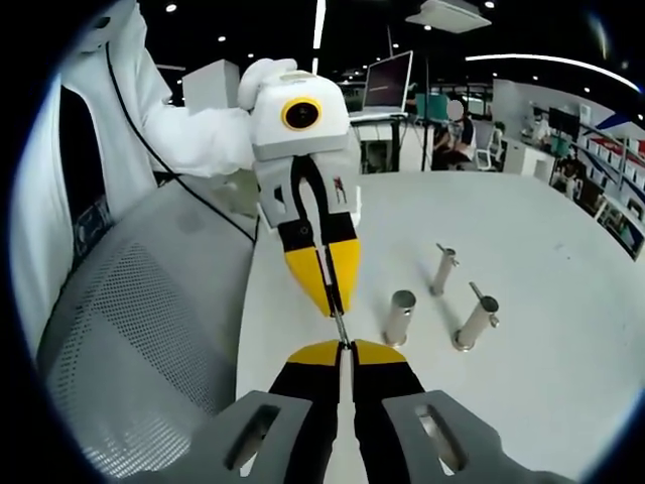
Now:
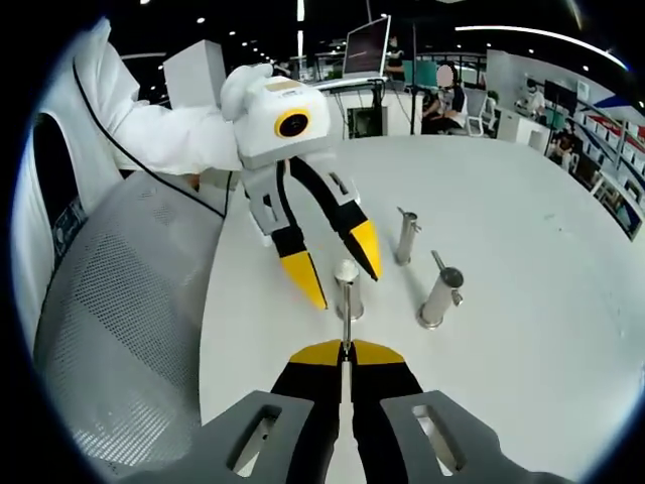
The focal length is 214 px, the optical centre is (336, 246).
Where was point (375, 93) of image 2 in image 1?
[394, 127]
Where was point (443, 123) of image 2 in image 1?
[453, 156]
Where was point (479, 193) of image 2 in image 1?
[495, 228]
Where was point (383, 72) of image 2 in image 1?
[404, 108]
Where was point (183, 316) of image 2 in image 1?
[214, 338]
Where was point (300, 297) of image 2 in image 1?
[344, 325]
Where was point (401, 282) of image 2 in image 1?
[436, 311]
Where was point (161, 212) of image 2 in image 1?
[193, 228]
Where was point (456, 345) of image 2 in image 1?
[485, 364]
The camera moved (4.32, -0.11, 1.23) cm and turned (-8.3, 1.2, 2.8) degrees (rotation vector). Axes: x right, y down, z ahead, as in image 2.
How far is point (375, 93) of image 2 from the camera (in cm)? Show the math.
Same point in image 1: (394, 127)
Lens distortion: too large to triangulate
Depth by eye ≈ 69.4 cm
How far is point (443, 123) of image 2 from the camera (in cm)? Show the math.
Same point in image 1: (453, 156)
Lens distortion: too large to triangulate
Depth by eye ≈ 188.0 cm
